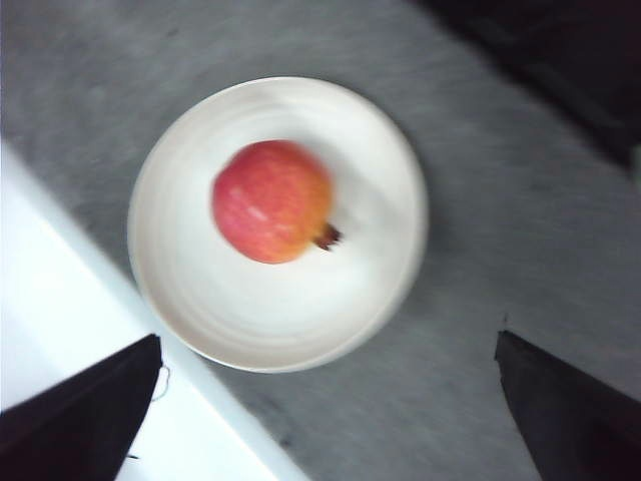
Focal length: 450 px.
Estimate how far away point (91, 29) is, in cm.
36.2
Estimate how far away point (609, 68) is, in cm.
30.8
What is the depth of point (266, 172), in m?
0.28
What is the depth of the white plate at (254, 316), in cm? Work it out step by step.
Real span: about 20.2 cm
Edges: (191, 108), (367, 338)
Span in pixels = sqrt((367 - 191)^2 + (338 - 108)^2) = 290 px
Depth = focal length * real span / span in pixels = 450 * 20.2 / 290 = 31.3 cm
